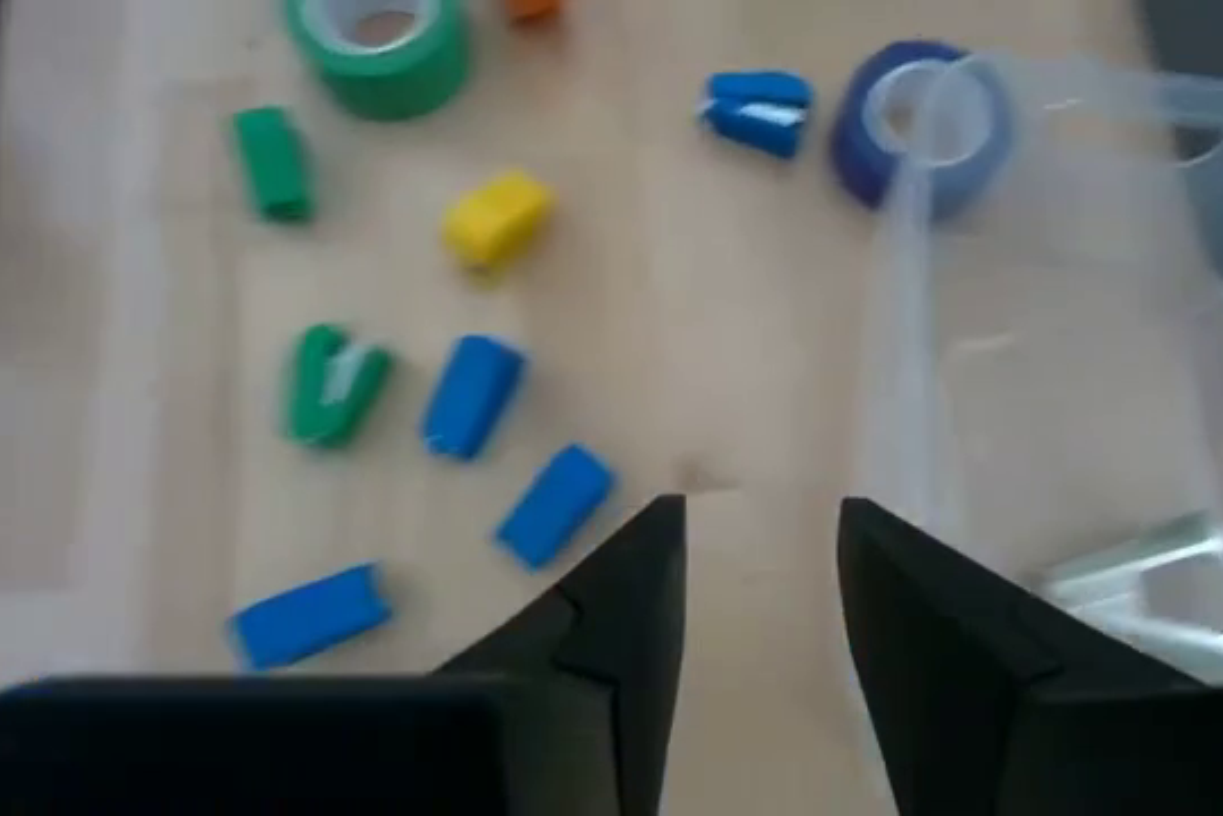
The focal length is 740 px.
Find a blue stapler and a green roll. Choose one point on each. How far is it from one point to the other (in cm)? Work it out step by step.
Blue stapler: pixel (553, 502), depth ≈ 21.9 cm
Green roll: pixel (386, 44), depth ≈ 25.4 cm
Difference across the image ≈ 16.8 cm
Depth difference = 25.4 - 21.9 = 3.5 cm
Straight-line distance = √(difference across the image² + depth difference²) = √(16.8² + 3.5²) = 17.2 cm
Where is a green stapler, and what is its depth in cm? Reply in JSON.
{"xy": [325, 379], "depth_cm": 23.0}
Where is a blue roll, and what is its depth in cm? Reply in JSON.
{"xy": [907, 123], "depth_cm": 26.5}
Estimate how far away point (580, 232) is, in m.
0.264
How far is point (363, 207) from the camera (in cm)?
26.2
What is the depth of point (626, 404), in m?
0.249
